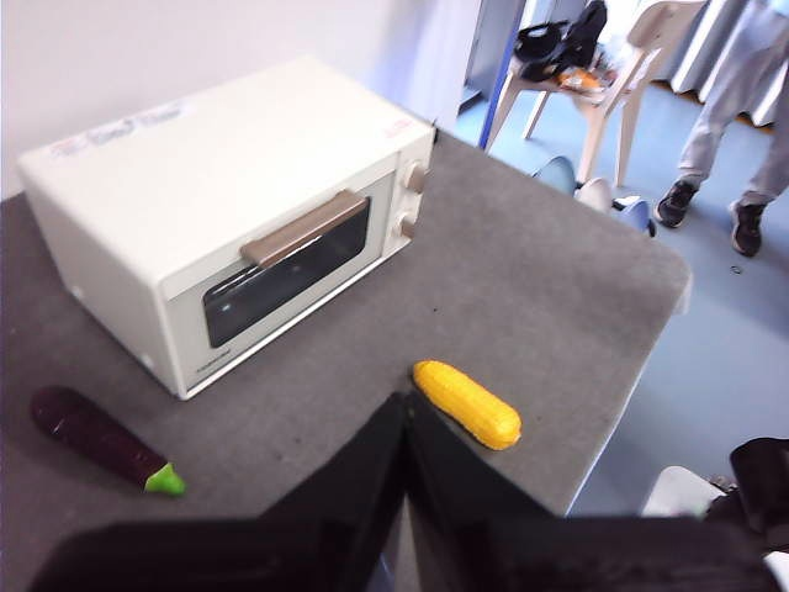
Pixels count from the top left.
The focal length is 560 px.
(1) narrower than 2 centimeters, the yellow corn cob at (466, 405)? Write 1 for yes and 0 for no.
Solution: 0
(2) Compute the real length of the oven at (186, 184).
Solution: Approx. 39 centimeters
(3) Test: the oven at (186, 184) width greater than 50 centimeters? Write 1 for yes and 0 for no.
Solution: 0
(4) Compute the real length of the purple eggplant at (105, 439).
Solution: Approx. 17 centimeters
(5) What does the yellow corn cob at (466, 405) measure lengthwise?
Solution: Approx. 13 centimeters
